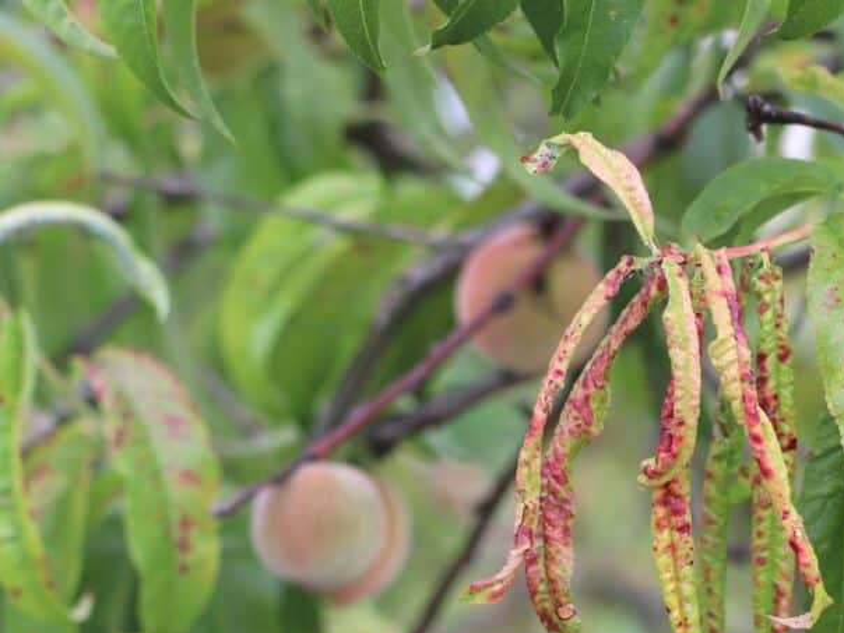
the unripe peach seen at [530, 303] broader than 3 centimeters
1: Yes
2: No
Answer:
1
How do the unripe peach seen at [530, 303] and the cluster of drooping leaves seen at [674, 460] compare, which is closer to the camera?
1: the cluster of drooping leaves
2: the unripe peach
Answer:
1
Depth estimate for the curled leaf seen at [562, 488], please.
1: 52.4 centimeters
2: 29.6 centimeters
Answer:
1
